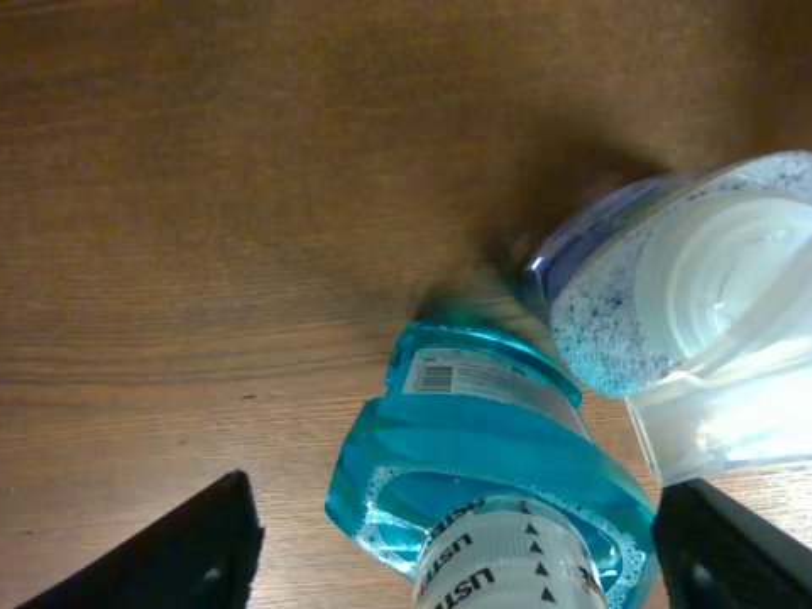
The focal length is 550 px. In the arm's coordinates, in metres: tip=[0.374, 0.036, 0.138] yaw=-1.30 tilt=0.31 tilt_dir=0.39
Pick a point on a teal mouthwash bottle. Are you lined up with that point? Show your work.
Teal mouthwash bottle: pixel (533, 493)
Where the gripper would land: (462, 436)
Offset right in the picture ≈ 0.016 m
Offset up in the picture ≈ -0.010 m
Picture right, in the arm's axes = (cos(yaw), sin(yaw)) = (cos(-1.30), sin(-1.30)) = (0.267, -0.964)
Picture up, in the arm's axes = (-sin(yaw), cos(yaw)) = (0.964, 0.267)
Move = offset right · picture right + offset up · picture up = 0.016 · (0.267, -0.964) + (-0.010) · (0.964, 0.267) = (-0.005, -0.018) m
Goal = tip + move = (0.374, 0.036) + (-0.005, -0.018) = (0.369, 0.018) m
Distance to move = √((-0.005)² + (-0.018)²) = 0.019 m
Lined up (within 0.02 m)? 0.019 < 0.02, so yes
